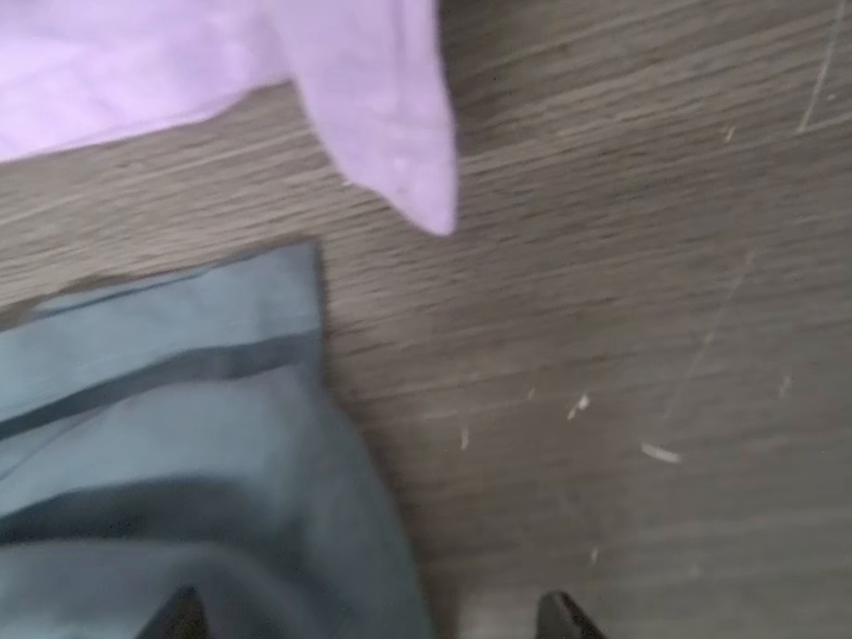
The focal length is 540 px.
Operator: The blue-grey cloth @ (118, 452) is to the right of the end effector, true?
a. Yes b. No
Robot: b
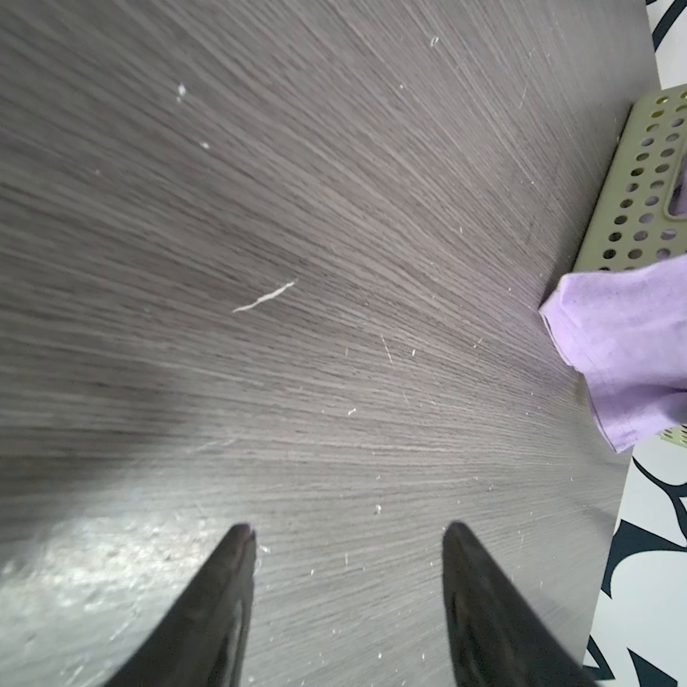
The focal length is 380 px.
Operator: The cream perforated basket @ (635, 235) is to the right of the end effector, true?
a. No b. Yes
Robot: b
